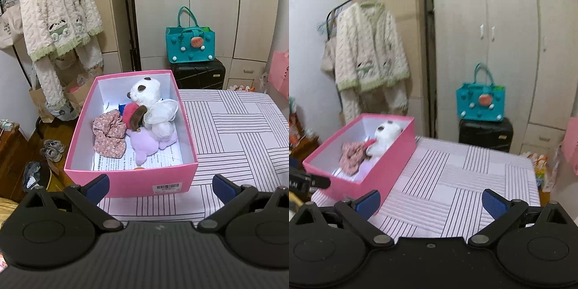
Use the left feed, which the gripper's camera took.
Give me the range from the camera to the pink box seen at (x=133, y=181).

25.2 centimetres

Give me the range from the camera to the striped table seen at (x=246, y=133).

38.4 centimetres

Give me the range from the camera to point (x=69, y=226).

5.3 centimetres

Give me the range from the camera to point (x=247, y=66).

103.5 centimetres

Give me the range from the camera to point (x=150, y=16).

81.5 centimetres

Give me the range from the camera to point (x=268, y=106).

44.2 centimetres

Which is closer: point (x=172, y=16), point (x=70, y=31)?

point (x=70, y=31)

